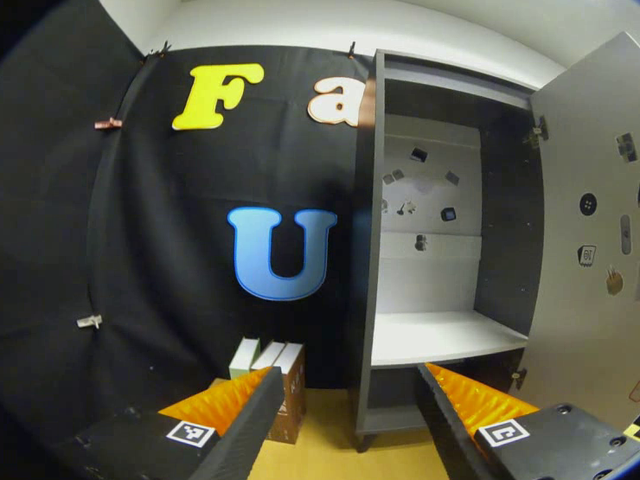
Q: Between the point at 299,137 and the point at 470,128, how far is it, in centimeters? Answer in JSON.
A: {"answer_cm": 54.9}
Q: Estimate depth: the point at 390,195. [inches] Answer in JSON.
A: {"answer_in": 28.7}
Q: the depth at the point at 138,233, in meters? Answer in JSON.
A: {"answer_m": 0.765}
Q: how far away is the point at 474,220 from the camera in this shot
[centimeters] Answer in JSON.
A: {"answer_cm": 72.8}
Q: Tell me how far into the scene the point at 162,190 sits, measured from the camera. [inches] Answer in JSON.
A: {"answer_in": 30.5}
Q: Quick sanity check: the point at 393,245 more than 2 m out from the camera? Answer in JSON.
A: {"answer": false}
